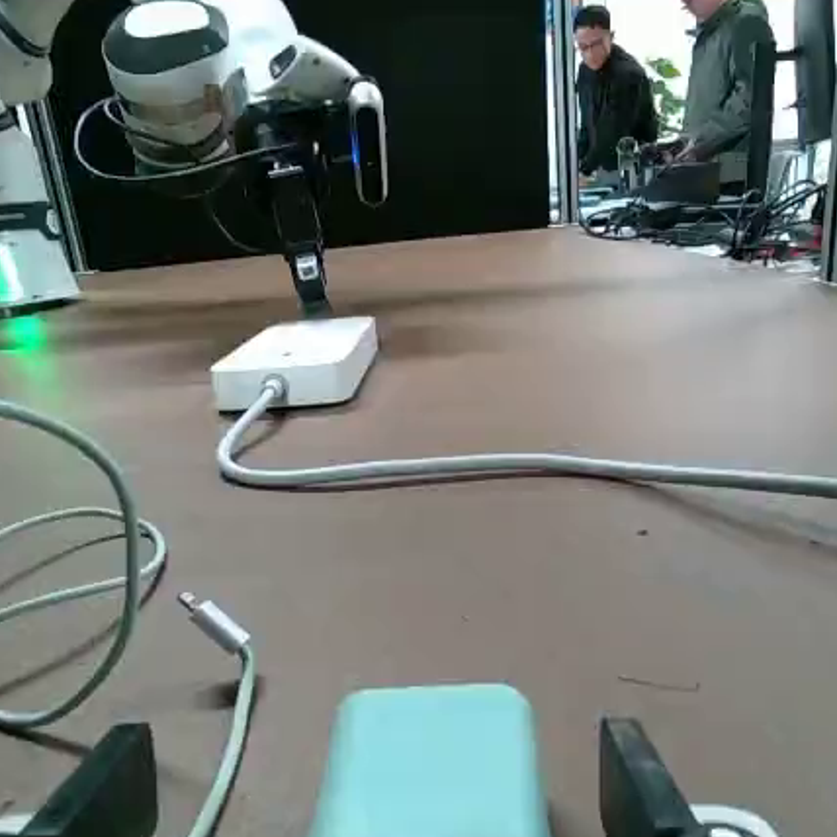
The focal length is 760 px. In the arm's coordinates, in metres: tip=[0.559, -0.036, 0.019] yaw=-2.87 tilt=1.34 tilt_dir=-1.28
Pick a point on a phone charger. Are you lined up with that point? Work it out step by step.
Phone charger: at (427, 792)
Spot straight below the gripper: (383, 728)
Error right in the picture ≈ 0.010 m
Error up in the picture ≈ -0.025 m
Picture right, in the arm's axes = (cos(yaw), sin(yaw)) = (cos(-2.87), sin(-2.87)) = (-0.963, -0.268)
Picture up, in the arm's axes = (-sin(yaw), cos(yaw)) = (0.268, -0.963)
Move = error right × picture right + error up × picture up = 0.010 × (-0.963, -0.268) + (-0.025) × (0.268, -0.963) = (-0.016, 0.021) m
Goal = tip + move = (0.559, -0.036) + (-0.016, 0.021) = (0.543, -0.015) m
Distance to move = √((-0.016)² + 0.021²) = 0.026 m
Lined up (within 0.02 m)? 0.026 ≥ 0.02, so no
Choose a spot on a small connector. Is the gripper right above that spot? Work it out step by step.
Small connector: at (218, 620)
Spot straight below the gripper: (383, 728)
Error right in the picture ≈ -0.050 m
Error up in the picture ≈ 0.055 m
Picture right, in the arm's axes = (cos(yaw), sin(yaw)) = (cos(-2.87), sin(-2.87)) = (-0.963, -0.268)
Picture up, in the arm's axes = (-sin(yaw), cos(yaw)) = (0.268, -0.963)
Move = error right × picture right + error up × picture up = -0.050 × (-0.963, -0.268) + 0.055 × (0.268, -0.963) = (0.063, -0.040) m
Goal = tip + move = (0.559, -0.036) + (0.063, -0.040) = (0.622, -0.076) m
Distance to move = √(0.063² + (-0.040)²) = 0.075 m
Lined up (within 0.02 m)? 0.075 ≥ 0.02, so no
